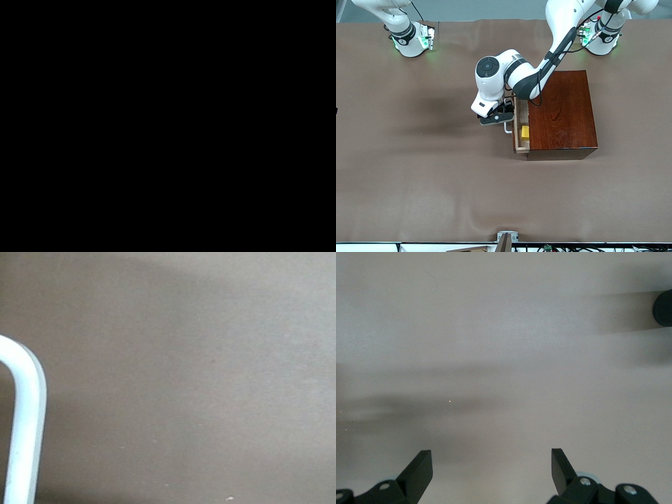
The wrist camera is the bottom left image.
For this image, is the camera closer to the handle located at x=24, y=461 or not, when compared with the point at x=198, y=423? -> yes
How far away does the point at x=314, y=422 sit from the point where this was shot (centimeters)? Round it. Leave out the unit. -> 28
What's the camera depth reading for the point at x=281, y=417 (centimeters)? Round it. Leave out the unit. -> 28
How far is the point at x=300, y=414 from the handle located at x=24, y=461 (centimeters)? Round it. Leave out the unit. -> 21
How far into the scene is the point at x=7, y=409, counting from the camera (centimeters)? Round it. Leave out the unit. -> 28
The point at x=300, y=414 is how far from the camera (centimeters)? Round it. Leave out the unit. -> 28
Quick check: how far is the point at x=7, y=409 from the point at x=277, y=387 (centimeters)? Round it. Leave out the unit. -> 18
the depth at the point at x=277, y=387 (centimeters)? Round it. Leave out the unit. -> 28
